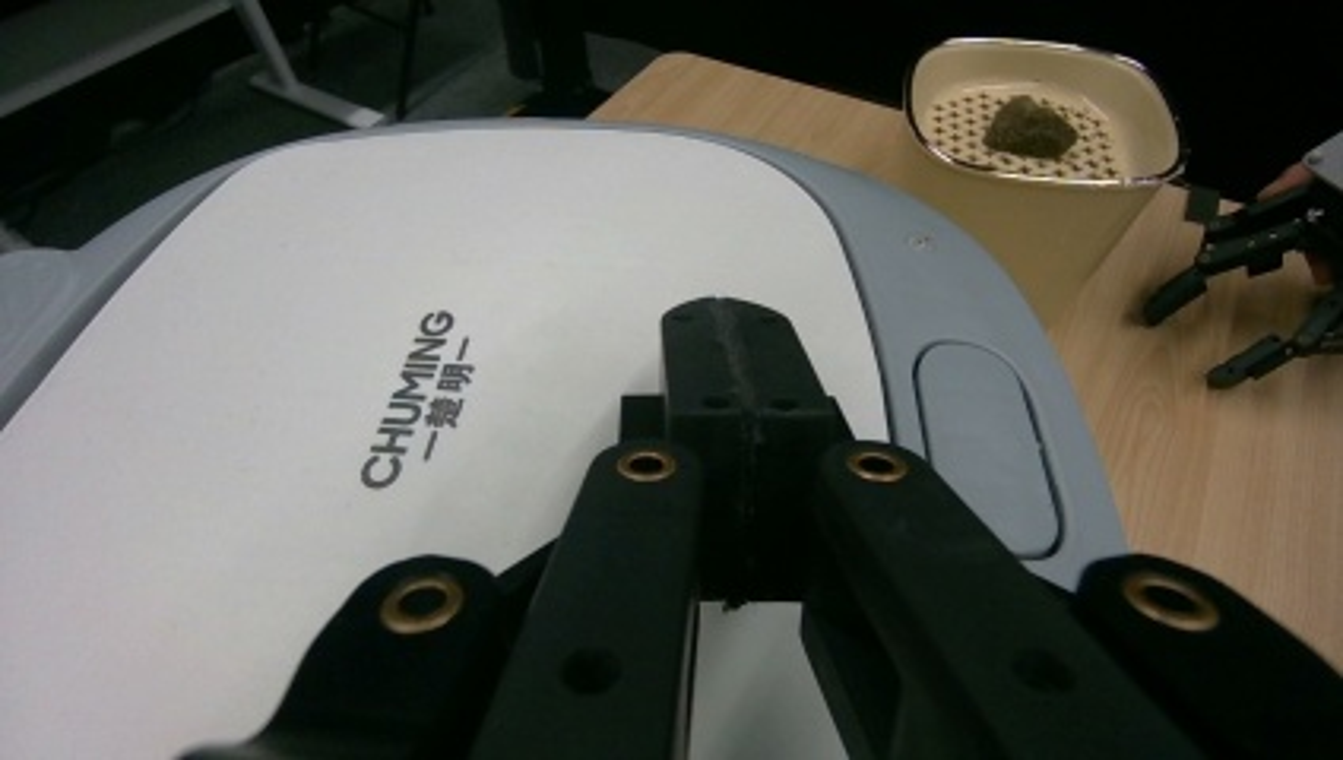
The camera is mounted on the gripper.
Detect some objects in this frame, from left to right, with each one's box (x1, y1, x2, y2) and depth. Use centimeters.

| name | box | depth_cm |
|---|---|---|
| cream plastic bin | [896, 38, 1185, 326] | 36.6 |
| brown clump | [982, 95, 1077, 158] | 39.5 |

